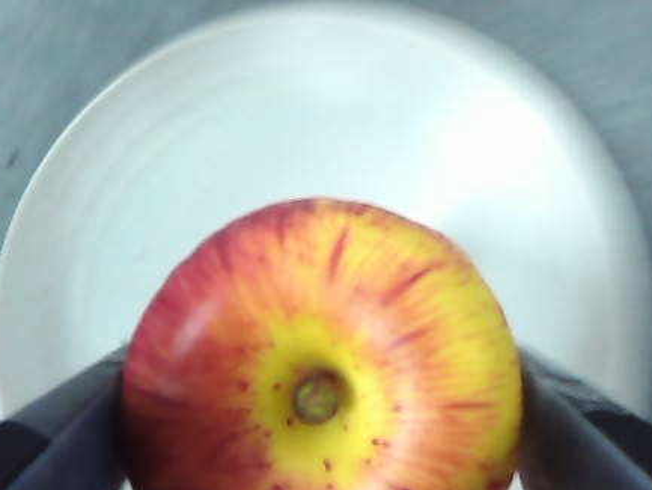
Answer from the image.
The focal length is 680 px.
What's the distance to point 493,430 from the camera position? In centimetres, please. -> 10.4
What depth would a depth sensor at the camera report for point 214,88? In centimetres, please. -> 26.7
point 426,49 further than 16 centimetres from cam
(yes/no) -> yes
